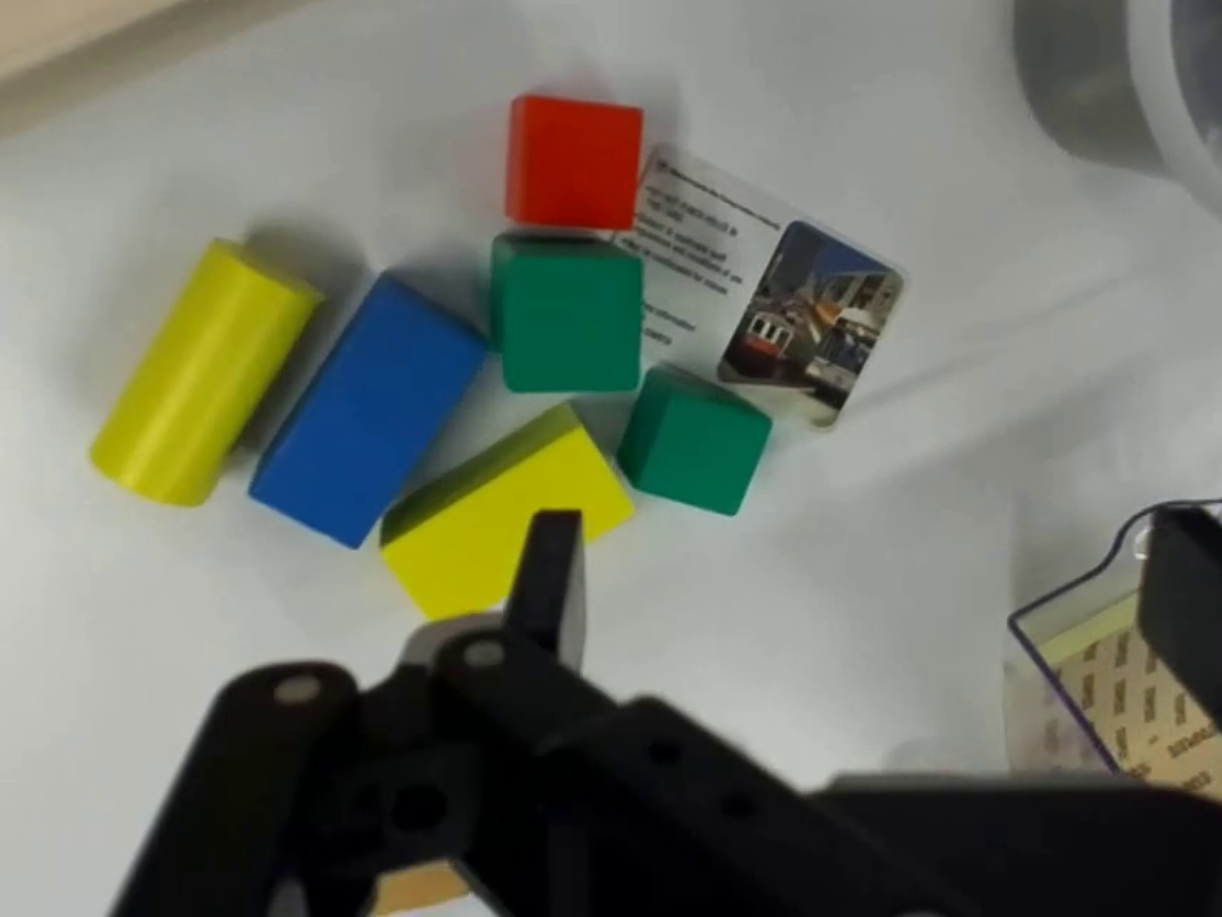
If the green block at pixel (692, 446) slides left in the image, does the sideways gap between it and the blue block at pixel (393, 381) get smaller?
Yes
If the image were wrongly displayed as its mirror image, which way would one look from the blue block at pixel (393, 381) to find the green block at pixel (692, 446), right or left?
Left
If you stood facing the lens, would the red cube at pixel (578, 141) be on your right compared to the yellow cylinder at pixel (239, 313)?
No
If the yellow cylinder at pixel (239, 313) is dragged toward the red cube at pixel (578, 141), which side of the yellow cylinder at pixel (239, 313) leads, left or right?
Right
